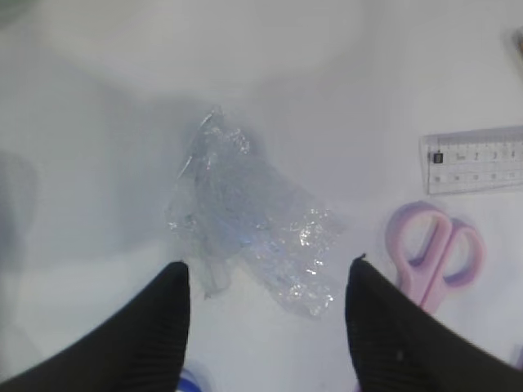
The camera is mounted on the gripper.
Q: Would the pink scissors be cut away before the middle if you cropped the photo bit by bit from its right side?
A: yes
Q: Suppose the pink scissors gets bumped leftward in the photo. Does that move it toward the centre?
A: yes
